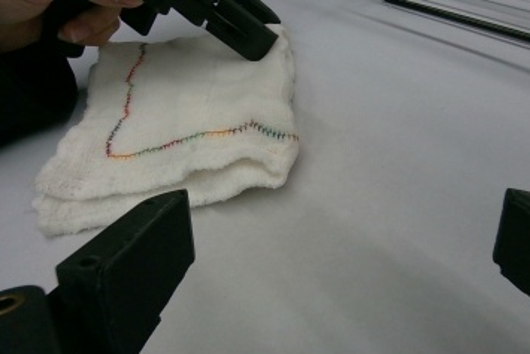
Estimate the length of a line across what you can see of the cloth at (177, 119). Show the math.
Real size ≈ 14.8 cm
Edge pixels: (57, 147), (292, 94)
Size in pixels = √((292 − 57)² + (147 − 94)²) = 241 px
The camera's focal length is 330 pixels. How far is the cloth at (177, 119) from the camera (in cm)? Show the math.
Depth = focal length × real size / size in pixels = 330 × 14.8 / 241 = 20.3 cm
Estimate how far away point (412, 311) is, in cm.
12.3
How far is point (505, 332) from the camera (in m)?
0.114
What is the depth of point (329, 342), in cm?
12.2
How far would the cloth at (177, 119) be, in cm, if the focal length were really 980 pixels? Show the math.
Depth = focal length × real size / size in pixels = 980 × 14.8 / 241 = 60.2 cm
